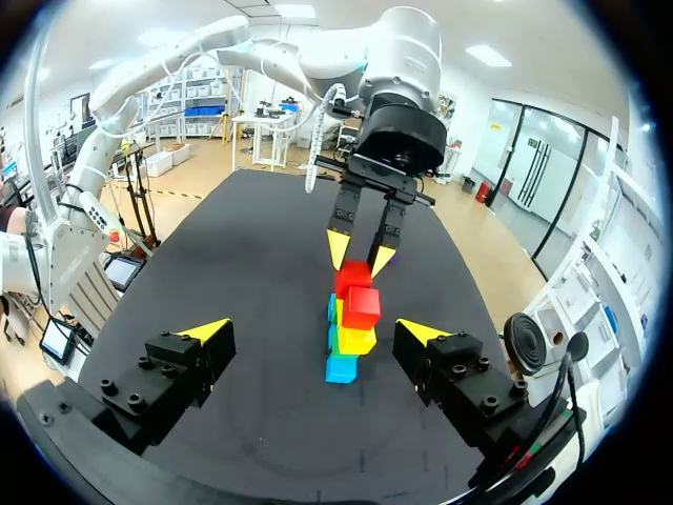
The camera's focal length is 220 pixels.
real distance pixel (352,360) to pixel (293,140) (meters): 3.9
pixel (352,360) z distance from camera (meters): 0.2
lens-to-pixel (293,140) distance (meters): 3.6
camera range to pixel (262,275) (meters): 0.3
